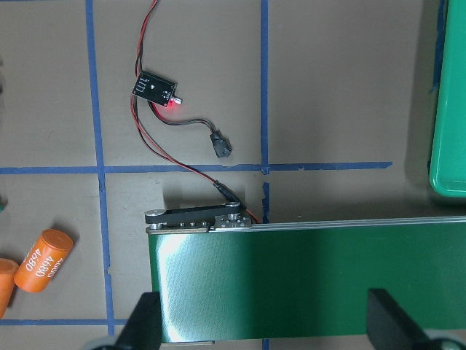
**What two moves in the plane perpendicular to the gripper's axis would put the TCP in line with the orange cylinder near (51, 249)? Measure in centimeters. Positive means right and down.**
[-26.8, 7.8]

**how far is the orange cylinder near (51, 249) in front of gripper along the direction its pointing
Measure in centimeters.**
29.5

